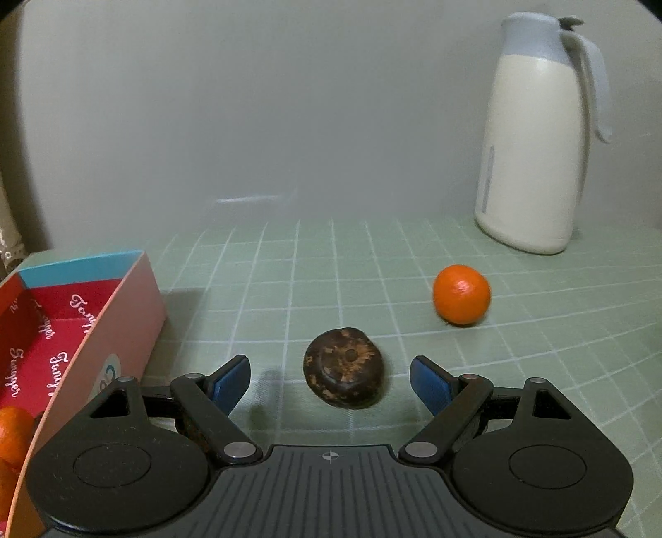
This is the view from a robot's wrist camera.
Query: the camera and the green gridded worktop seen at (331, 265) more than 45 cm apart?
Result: No
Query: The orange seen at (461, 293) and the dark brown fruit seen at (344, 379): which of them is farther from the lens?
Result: orange
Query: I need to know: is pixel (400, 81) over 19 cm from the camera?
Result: Yes
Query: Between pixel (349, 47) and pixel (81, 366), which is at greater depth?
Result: pixel (349, 47)
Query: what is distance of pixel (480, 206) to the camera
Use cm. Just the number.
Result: 31.5
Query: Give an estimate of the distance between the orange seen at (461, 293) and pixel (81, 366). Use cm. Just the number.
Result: 21.3
